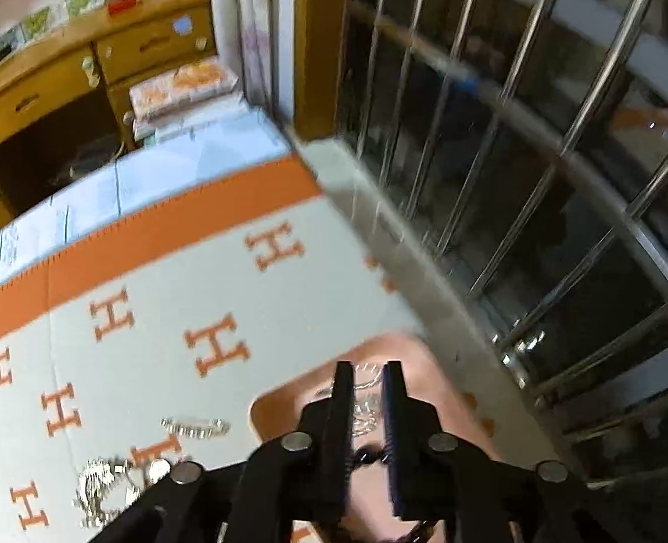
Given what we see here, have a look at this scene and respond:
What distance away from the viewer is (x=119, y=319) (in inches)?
11.37

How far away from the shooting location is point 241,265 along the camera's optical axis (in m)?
0.323

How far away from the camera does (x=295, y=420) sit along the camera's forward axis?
0.253 m

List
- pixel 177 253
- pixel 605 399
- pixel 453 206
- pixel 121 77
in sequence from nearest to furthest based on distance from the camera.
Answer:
pixel 177 253 < pixel 605 399 < pixel 453 206 < pixel 121 77

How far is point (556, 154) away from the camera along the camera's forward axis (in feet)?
1.223

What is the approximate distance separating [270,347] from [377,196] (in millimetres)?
654

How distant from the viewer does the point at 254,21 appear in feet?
2.616

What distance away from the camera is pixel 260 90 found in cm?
101.1

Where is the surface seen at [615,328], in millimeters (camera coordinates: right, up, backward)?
(380, -75, -371)

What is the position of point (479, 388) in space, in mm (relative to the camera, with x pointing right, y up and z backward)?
(271, -219, -607)

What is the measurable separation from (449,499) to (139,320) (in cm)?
30.4

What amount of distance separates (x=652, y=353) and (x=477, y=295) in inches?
14.37

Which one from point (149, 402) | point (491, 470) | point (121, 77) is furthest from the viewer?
point (121, 77)

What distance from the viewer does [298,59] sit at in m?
0.764

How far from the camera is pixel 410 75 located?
0.583 m

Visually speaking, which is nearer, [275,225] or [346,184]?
[275,225]

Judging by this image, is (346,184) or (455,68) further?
(346,184)

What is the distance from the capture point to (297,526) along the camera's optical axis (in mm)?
207

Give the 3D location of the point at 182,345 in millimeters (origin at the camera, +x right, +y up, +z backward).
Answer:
(-129, -61, -279)

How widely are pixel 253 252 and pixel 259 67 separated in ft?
2.833

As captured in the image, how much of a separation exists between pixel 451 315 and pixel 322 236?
1.456ft

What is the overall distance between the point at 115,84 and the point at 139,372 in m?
0.916

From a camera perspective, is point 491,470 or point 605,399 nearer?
point 491,470
